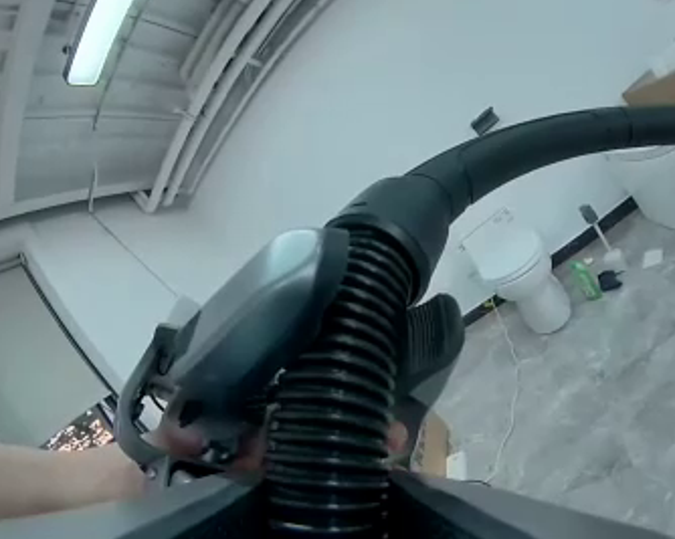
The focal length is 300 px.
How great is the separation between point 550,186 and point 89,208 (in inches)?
129.73

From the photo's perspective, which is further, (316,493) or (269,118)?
(269,118)

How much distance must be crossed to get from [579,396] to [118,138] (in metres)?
3.12

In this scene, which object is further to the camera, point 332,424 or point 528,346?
point 528,346

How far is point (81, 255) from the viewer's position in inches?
68.58

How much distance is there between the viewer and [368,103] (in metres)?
2.06

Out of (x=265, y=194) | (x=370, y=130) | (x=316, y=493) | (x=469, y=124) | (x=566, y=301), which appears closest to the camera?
(x=316, y=493)

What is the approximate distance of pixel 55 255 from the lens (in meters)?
1.60

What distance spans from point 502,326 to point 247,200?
2214 millimetres

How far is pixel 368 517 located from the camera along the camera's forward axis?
2.87 inches

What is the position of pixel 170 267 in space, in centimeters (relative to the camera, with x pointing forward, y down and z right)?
(222.0, -4.4, -130.1)

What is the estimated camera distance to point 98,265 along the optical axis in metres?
1.79

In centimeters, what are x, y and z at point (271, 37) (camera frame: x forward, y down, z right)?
(204.0, -175.8, -46.9)

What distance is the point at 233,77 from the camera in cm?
200.1

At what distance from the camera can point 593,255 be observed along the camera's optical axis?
64.06 inches

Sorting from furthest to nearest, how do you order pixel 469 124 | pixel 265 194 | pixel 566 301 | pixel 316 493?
pixel 265 194 > pixel 469 124 > pixel 566 301 > pixel 316 493

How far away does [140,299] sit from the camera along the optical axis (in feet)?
6.07

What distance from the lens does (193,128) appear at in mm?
2177

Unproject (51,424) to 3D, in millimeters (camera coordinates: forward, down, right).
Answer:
(1169, 809, -1612)

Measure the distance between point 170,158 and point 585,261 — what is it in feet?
9.77

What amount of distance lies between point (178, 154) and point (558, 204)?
2.81m

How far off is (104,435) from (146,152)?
218.3cm

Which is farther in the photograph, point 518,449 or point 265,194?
point 265,194
